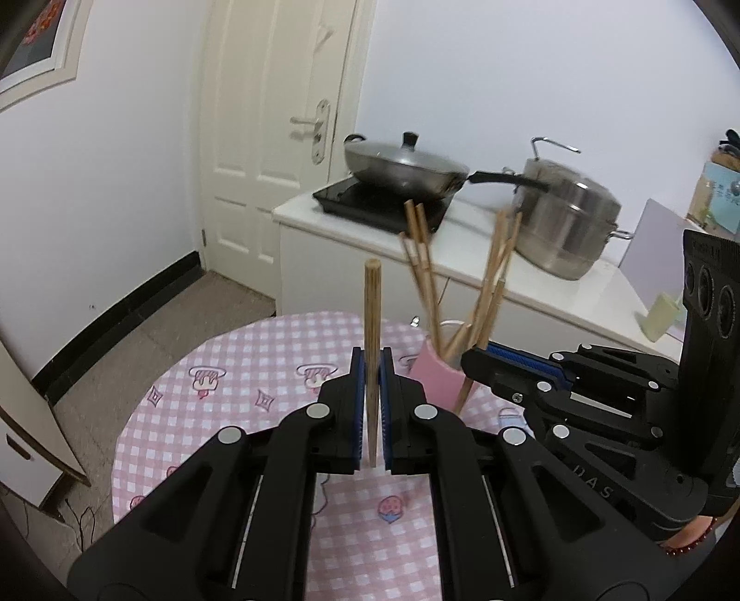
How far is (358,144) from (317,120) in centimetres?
37.1

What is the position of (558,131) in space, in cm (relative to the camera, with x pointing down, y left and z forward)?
(-47.7, -57.8, 65.3)

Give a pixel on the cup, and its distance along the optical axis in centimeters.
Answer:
(437, 377), 27.5 centimeters

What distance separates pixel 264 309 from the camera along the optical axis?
4.717 feet

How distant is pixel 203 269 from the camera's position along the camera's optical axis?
1599 millimetres

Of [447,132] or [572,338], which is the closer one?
[572,338]

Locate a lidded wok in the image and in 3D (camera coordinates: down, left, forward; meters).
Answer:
[403, 169], at (-0.237, -0.064, 0.551)

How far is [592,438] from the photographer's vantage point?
69 mm

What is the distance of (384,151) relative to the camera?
23.49 inches

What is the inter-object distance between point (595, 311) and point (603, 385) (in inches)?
20.83

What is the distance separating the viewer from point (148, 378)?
925 millimetres

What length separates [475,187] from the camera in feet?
2.836

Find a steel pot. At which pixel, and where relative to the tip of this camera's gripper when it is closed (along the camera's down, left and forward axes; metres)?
[566,227], offset (-0.160, -0.420, 0.373)

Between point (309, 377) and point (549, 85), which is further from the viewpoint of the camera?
point (549, 85)

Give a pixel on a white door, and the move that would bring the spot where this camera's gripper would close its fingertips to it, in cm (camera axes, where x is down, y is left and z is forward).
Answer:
(273, 139), offset (-63.7, 40.5, 89.4)

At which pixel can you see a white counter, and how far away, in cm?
(463, 241), 62.2 cm

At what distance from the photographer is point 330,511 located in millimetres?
216

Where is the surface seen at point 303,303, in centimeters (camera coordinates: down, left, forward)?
(4.6, 16.9, 69.0)

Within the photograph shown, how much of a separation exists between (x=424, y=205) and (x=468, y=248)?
5.78 inches

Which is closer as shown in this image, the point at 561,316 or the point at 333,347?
the point at 333,347

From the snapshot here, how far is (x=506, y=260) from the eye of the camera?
29.8 centimetres

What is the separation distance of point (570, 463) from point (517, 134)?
92.1cm

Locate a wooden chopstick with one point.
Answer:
[371, 319]
